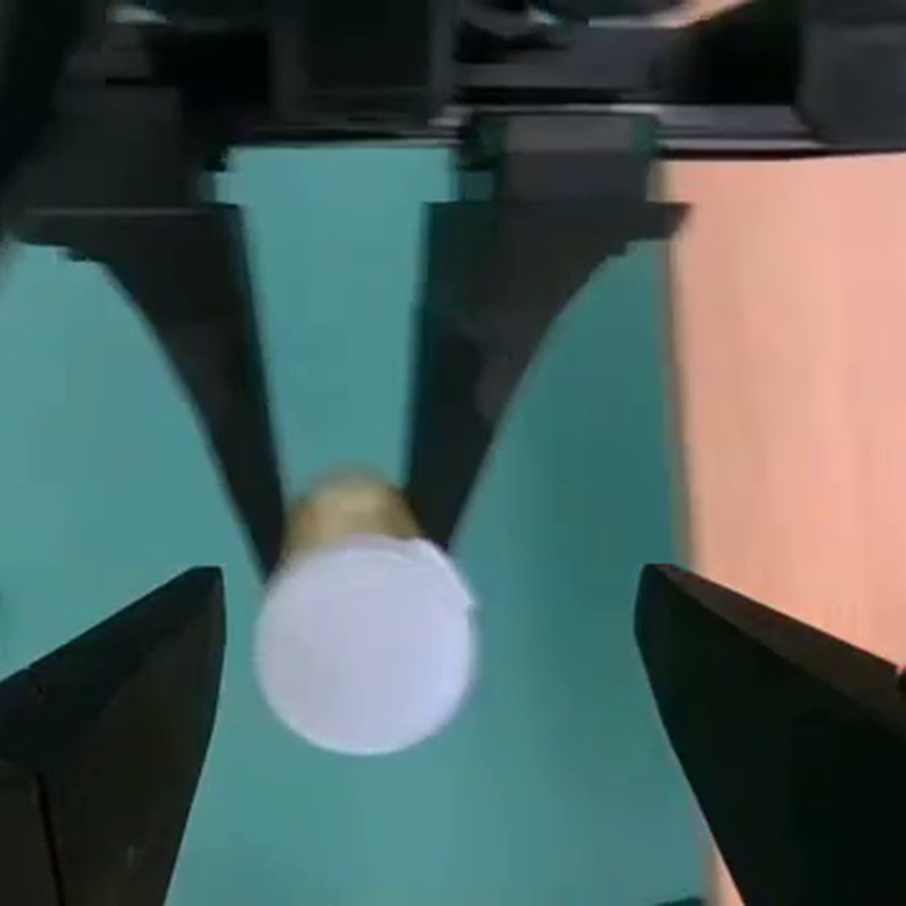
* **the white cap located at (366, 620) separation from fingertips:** 2 cm.
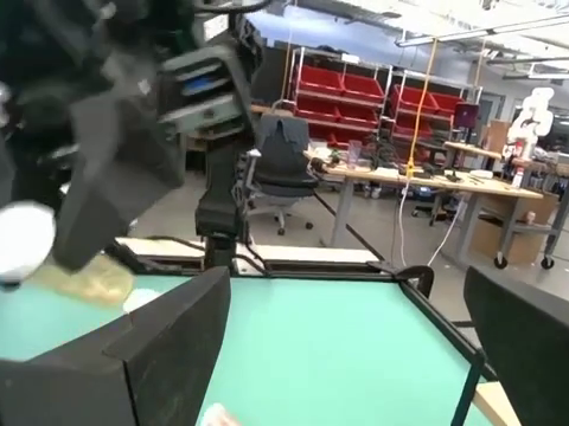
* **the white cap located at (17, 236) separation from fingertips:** 13 cm.
